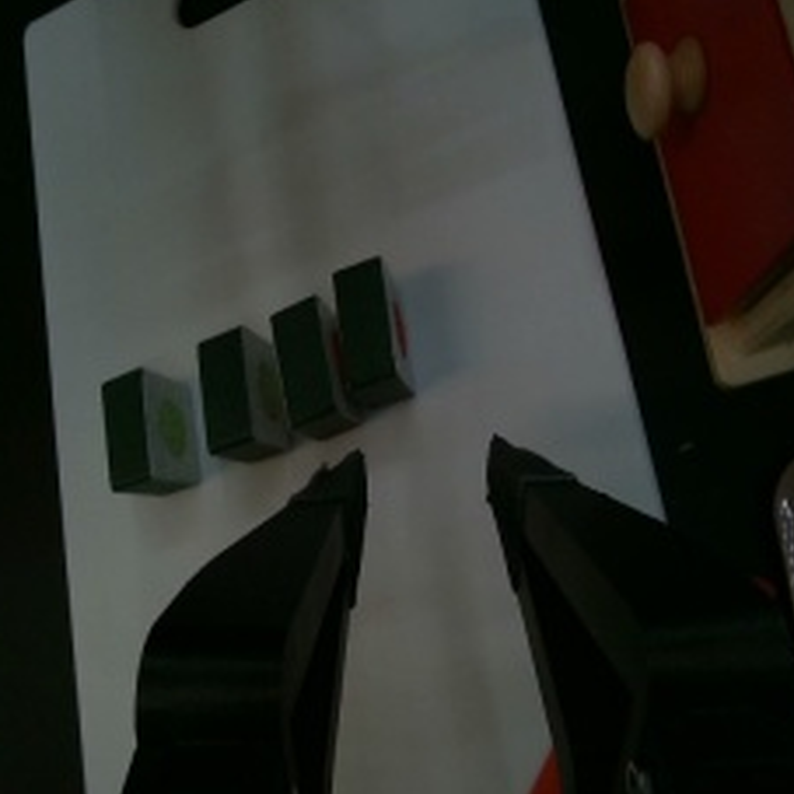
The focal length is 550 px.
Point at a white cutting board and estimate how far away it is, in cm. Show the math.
Location: (215, 176)
Endpoints: (56, 426), (628, 378)
Apparent span = sqrt((628 - 56)^2 + (426 - 378)^2) = 574 px
True span ≈ 27.0 cm
Distance from the camera = focal length * true span / apparent span = 550 * 27.0 / 574 = 25.9 cm
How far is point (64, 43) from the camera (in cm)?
30.1
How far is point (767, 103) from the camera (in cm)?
14.3
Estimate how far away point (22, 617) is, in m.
0.266
